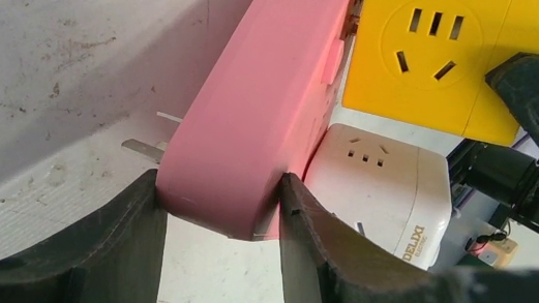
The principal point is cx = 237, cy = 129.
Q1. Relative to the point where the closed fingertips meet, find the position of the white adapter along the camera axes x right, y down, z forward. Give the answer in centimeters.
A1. (6.2, 0.4, 3.2)

